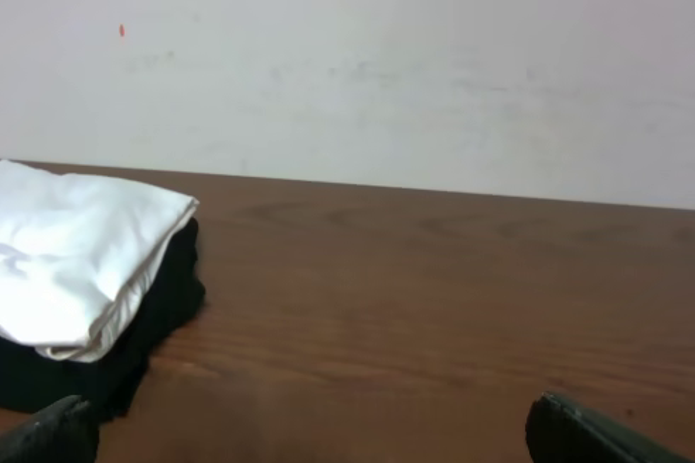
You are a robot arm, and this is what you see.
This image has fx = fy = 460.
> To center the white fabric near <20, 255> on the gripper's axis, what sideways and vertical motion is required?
17.8 cm left / 4.9 cm down
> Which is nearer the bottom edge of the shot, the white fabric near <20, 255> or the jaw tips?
the jaw tips
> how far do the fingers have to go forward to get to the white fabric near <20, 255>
17.6 cm
